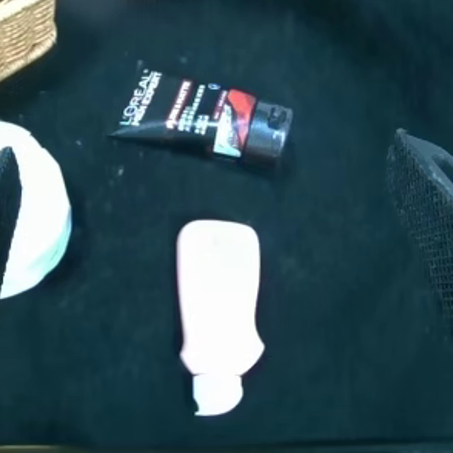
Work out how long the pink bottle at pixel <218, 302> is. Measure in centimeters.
11.3
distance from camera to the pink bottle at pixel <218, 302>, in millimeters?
302
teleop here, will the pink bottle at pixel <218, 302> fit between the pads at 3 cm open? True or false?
False.
